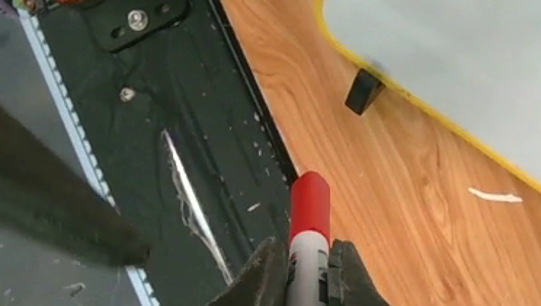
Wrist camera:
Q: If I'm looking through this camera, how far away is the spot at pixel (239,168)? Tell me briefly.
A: 42.7 centimeters or so.
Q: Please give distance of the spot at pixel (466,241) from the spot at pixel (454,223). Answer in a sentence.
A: I'd say 1.3 centimeters.
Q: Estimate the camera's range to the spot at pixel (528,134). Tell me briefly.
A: Approximately 33.0 centimeters.
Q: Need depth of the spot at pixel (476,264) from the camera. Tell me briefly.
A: 38.4 centimeters or so.
